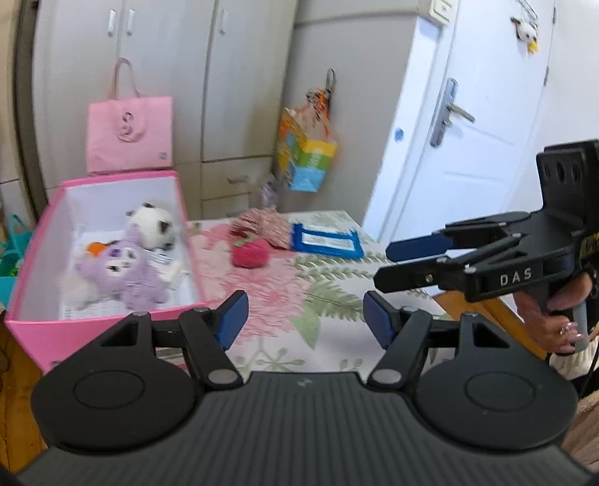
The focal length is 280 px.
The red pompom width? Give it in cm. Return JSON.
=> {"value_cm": 4.1}
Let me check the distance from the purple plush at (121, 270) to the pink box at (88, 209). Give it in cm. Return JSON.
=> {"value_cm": 17.7}
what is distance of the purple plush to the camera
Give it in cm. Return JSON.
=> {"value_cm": 28.6}
